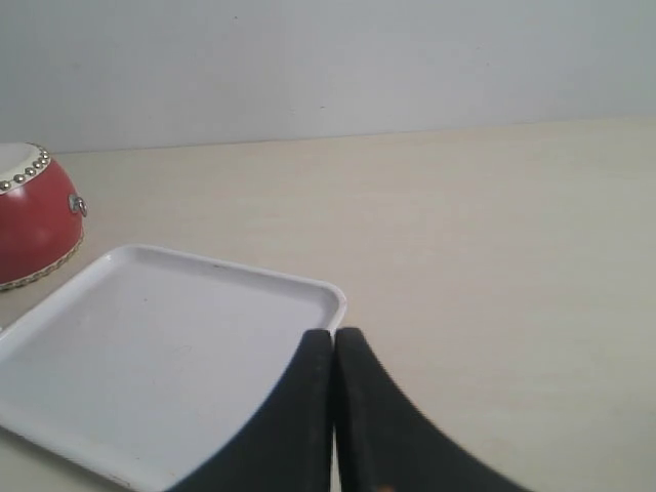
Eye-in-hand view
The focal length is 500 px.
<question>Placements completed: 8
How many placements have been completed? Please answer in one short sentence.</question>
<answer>Eight placements have been completed.</answer>
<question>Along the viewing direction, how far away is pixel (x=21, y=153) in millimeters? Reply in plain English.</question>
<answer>Measured from the camera, pixel (x=21, y=153) is 481 mm away.</answer>
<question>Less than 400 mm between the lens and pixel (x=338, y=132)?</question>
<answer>No.</answer>
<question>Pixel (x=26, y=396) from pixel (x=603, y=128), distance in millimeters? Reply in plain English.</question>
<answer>Between pixel (x=26, y=396) and pixel (x=603, y=128), the distance is 663 mm.</answer>
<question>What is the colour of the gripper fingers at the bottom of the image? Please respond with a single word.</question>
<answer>Black</answer>
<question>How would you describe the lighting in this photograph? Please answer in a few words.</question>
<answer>Bright, soft and even.</answer>
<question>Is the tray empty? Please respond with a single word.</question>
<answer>Yes</answer>
